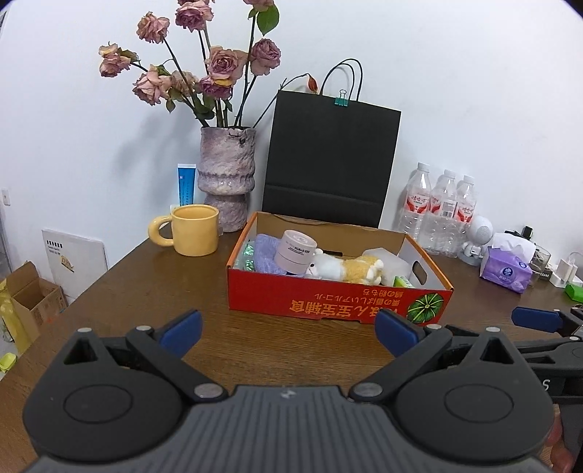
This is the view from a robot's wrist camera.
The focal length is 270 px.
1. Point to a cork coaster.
There isn't a cork coaster in this view.
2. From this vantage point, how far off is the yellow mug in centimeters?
48.7 cm.
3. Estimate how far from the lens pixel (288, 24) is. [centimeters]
50.6 cm.
